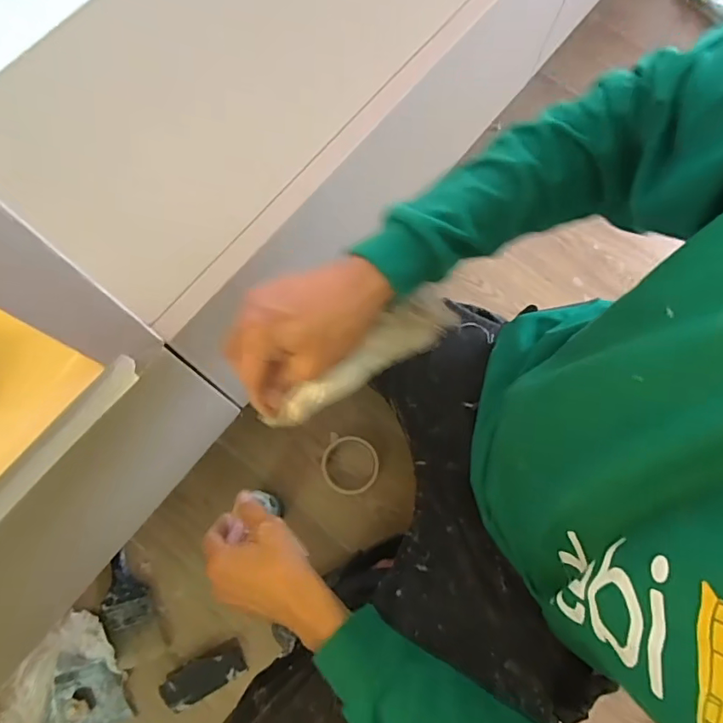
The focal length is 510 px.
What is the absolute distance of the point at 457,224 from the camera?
33.4cm

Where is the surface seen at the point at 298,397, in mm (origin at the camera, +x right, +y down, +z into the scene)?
(-48, 28, 386)

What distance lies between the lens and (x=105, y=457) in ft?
2.217

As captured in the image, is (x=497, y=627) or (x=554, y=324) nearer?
(x=497, y=627)

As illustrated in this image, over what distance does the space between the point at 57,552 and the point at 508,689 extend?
54.7 cm

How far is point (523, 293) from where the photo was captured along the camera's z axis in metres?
0.946

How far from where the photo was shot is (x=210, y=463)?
32.86 inches

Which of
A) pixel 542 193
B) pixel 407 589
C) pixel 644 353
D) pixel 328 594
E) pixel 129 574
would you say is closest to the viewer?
pixel 644 353

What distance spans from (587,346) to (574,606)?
7.03 inches

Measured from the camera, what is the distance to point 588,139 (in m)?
0.335

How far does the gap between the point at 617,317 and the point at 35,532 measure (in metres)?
0.707

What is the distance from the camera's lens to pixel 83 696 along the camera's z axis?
2.443ft

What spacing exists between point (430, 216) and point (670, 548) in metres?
0.232

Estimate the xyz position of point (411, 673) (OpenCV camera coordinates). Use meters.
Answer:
(0.037, 0.232, 0.377)

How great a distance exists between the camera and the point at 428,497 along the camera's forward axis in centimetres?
56.5

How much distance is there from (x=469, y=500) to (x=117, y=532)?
1.496ft

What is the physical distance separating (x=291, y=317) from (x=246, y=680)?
2.223 feet

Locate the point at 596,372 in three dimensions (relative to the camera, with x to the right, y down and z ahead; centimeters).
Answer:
(15.7, 0.8, 33.9)

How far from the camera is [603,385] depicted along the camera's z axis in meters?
0.324

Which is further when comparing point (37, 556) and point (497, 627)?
point (37, 556)

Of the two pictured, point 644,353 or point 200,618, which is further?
point 200,618

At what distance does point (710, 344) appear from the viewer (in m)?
0.245

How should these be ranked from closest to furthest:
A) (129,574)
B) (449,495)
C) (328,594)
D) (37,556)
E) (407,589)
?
1. (328,594)
2. (407,589)
3. (449,495)
4. (37,556)
5. (129,574)
